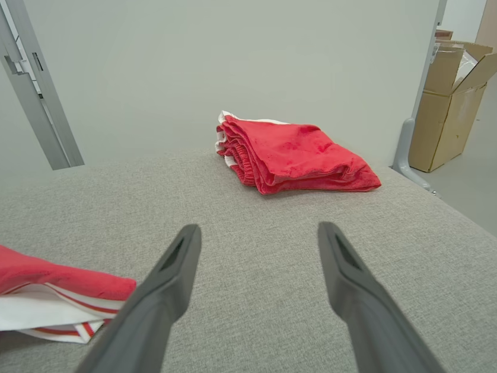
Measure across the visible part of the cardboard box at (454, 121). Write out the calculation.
Actual size ~ 45.1 cm
Opposite edges: (443, 164), (476, 44)
Size in pixels = sqrt((476 - 443)**2 + (164 - 44)**2) = 124 px
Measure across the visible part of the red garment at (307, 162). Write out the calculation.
Actual size ~ 21.4 cm
Opposite edges: (217, 149), (374, 172)
Size in pixels = sqrt((374 - 217)**2 + (172 - 149)**2) = 159 px
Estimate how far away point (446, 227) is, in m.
0.285
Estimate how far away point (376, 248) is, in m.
0.262
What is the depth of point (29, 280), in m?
0.188
